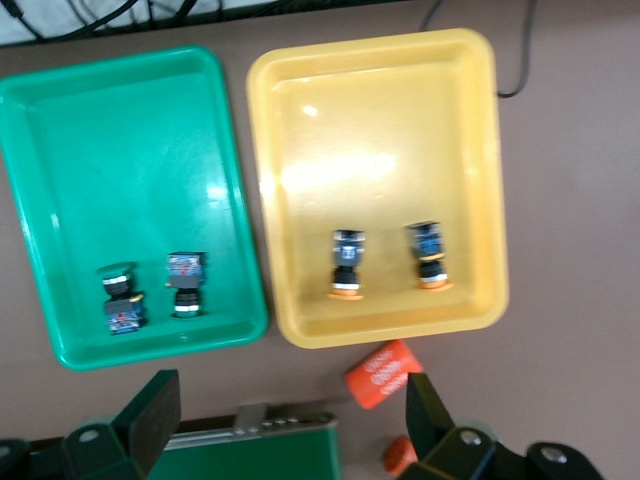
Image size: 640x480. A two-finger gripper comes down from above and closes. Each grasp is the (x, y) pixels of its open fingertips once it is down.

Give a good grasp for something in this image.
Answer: [[165, 266], [213, 269]]

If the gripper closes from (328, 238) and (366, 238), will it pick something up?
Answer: Yes

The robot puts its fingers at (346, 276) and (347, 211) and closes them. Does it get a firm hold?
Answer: No

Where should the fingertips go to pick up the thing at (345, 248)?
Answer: [[324, 261], [366, 262]]

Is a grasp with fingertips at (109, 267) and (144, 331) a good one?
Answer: Yes

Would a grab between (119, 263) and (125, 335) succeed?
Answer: Yes

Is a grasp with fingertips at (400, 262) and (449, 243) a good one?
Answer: Yes

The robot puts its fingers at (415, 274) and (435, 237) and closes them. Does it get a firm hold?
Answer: No

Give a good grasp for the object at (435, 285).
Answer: [[405, 260], [445, 250]]

